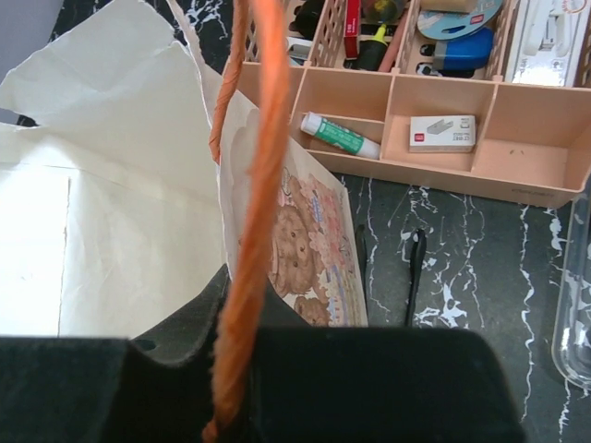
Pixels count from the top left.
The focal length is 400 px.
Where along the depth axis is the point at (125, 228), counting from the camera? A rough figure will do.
Approximately 24 centimetres.
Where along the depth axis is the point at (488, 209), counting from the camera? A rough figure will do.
Approximately 39 centimetres.
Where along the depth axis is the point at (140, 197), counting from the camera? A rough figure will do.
Approximately 25 centimetres.
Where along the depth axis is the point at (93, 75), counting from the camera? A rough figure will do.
Approximately 18 centimetres.
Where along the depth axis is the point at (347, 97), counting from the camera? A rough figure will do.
Approximately 39 centimetres.
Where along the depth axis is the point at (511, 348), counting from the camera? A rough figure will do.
Approximately 35 centimetres.
